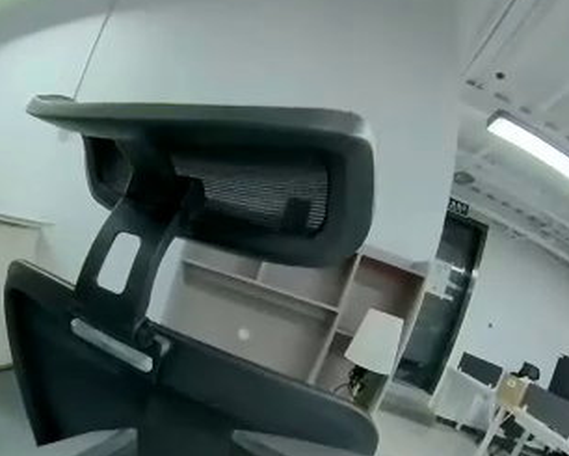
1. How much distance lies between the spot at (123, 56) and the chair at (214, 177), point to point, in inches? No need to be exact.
approx. 64 inches
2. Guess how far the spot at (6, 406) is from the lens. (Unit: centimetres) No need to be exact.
approx. 56 centimetres
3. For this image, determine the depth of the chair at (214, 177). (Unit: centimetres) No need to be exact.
approx. 24 centimetres
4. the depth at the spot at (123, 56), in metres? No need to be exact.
approx. 1.33 metres
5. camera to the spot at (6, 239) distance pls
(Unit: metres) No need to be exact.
approx. 0.80 metres
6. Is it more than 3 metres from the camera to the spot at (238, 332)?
no
